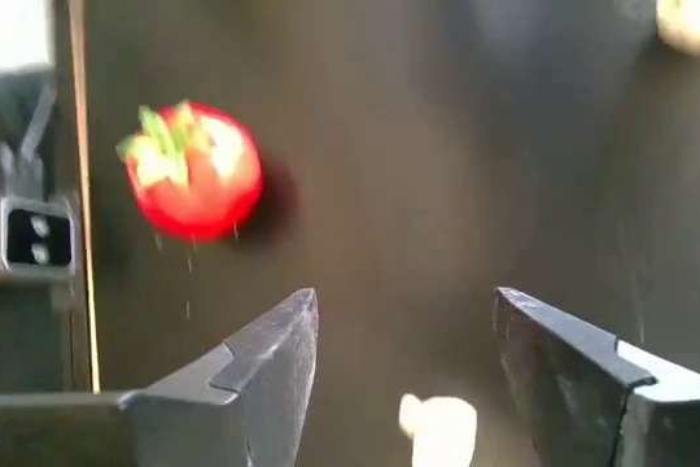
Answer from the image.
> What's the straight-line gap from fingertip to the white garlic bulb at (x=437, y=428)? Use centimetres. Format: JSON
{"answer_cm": 12.7}
